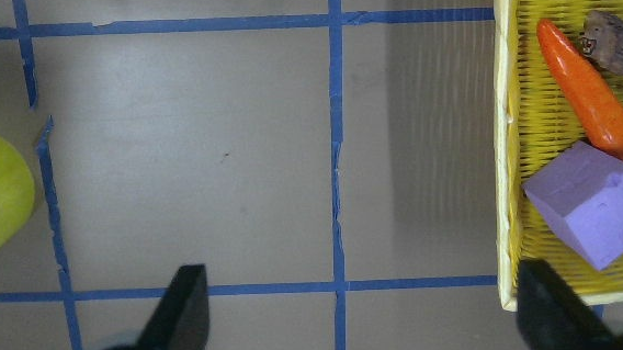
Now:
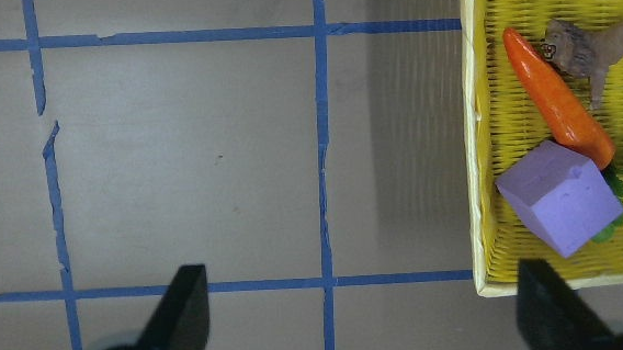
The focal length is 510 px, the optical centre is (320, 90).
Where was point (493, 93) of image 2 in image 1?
[523, 90]
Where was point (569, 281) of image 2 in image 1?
[602, 295]
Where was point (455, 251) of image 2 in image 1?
[474, 256]
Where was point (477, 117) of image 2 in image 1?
[509, 120]
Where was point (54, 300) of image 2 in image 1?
[52, 301]
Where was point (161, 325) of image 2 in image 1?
on the gripper
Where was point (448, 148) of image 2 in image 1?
[471, 148]
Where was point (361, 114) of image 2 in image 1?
[378, 111]
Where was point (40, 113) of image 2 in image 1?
[32, 107]
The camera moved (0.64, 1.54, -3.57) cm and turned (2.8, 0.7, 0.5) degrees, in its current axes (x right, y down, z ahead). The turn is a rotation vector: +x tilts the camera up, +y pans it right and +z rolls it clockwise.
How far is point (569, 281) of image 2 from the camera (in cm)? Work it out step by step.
Same point in image 1: (602, 295)
Lens distortion: small
Without the rotation = (602, 295) rotated by (-2.8, -0.7, -0.5) degrees = (602, 321)
Shift in y = 321 − 281 = 40 px
Pixels from centre = 321 − 90 = 231 px
Depth = (focal length × move down − pixels from centre × move ahead) / shift = (510 × 1.54 − 231 × (-3.57)) / 40 = (785.4 − (-824.67)) / 40 = 1610.07 / 40 = 40.3 cm
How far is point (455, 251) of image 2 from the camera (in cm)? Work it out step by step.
Same point in image 1: (474, 256)
Lens distortion: small
Without the rotation = (474, 256) rotated by (-2.8, -0.7, -0.5) degrees = (471, 282)
Shift in y = 282 − 251 = 31 px
Pixels from centre = 282 − 90 = 192 px
Depth = (focal length × move down − pixels from centre × move ahead) / shift = (510 × 1.54 − 192 × (-3.57)) / 31 = (785.4 − (-685.44)) / 31 = 1470.84 / 31 = 47.4 cm
